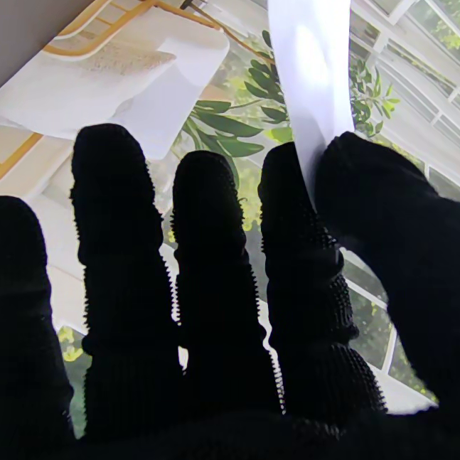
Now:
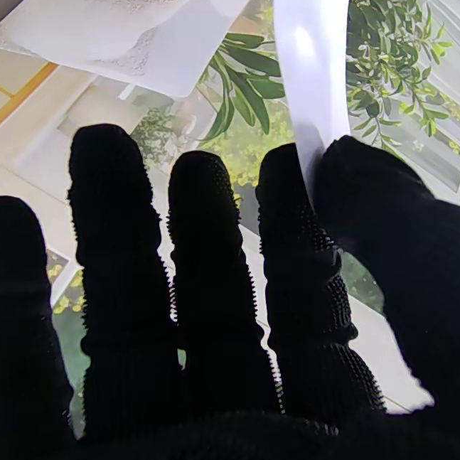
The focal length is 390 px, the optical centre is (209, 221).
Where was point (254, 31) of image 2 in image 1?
[222, 98]
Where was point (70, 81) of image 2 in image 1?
[54, 149]
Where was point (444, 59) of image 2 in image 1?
[394, 114]
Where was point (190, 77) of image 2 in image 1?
[165, 140]
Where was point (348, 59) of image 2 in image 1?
hidden
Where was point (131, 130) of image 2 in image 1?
hidden
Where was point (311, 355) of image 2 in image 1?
on the gripper
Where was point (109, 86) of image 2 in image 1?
hidden
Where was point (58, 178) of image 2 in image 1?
hidden
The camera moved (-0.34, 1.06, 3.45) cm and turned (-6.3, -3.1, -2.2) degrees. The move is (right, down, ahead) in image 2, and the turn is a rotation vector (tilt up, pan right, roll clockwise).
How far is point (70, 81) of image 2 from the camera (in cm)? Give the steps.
Same point in image 1: (54, 149)
Lens distortion: small
With the camera's turn undone = (54, 149) rotated by (6.3, 3.1, 2.2) degrees = (78, 100)
Shift in y = 100 - 81 = 19 px
Pixels from centre = 100 - 221 = -121 px
Depth = (focal length × move down - pixels from centre × move ahead) / shift = (390 × 1.06 - (-121) × 3.45) / 19 = (413.4 - (-417.45)) / 19 = 830.85 / 19 = 43.7 cm
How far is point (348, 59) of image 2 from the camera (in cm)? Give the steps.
Same point in image 1: hidden, so can't triangulate
Estimated depth ≈ 61.1 cm
